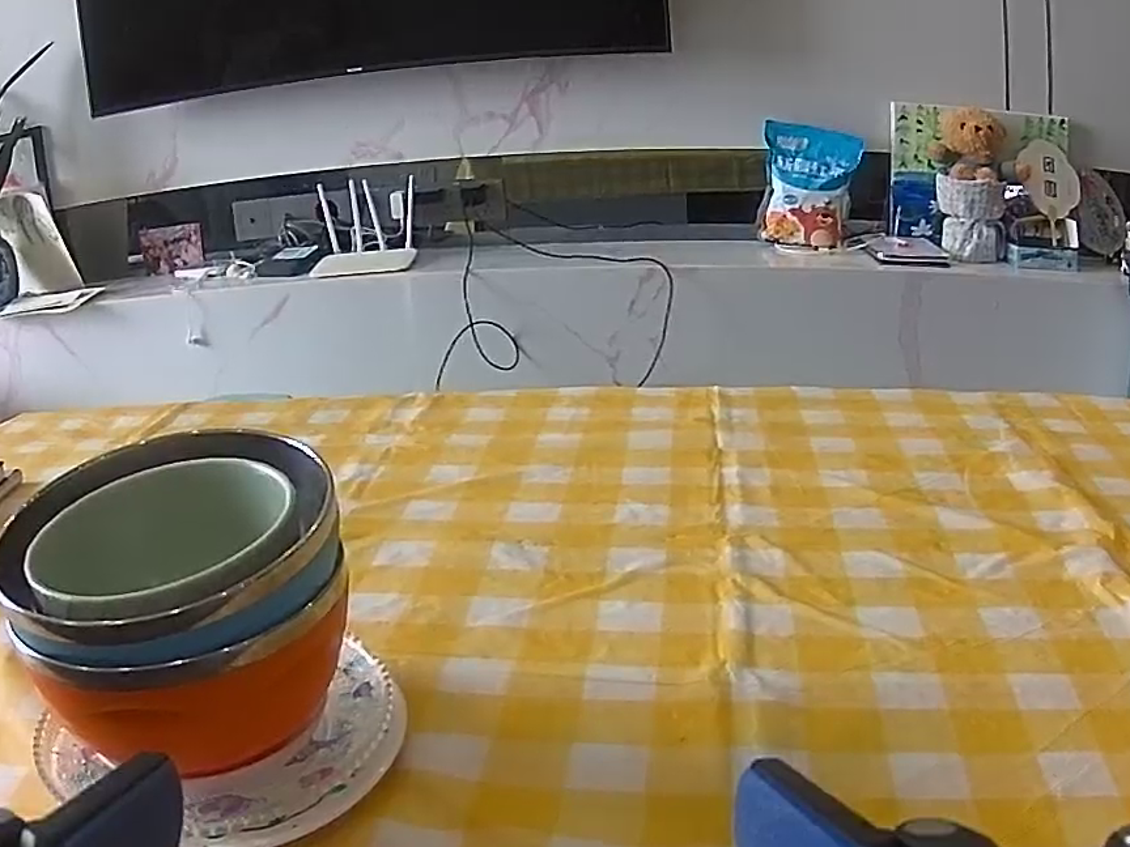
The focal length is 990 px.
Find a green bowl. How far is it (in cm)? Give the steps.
Location: (168, 536)
Endpoints: (28, 583), (294, 494)
Apparent size = √((294 − 28)² + (583 − 494)²) = 280 px
True size ≈ 9.7 cm
Distance = focal length × true size / apparent size = 990 × 9.7 / 280 = 34.3 cm
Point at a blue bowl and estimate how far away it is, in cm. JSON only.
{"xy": [292, 595], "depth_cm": 30.7}
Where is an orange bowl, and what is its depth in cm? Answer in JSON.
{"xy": [219, 719], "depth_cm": 31.0}
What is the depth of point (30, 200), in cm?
192.9
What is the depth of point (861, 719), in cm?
36.6
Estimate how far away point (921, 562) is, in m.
0.469
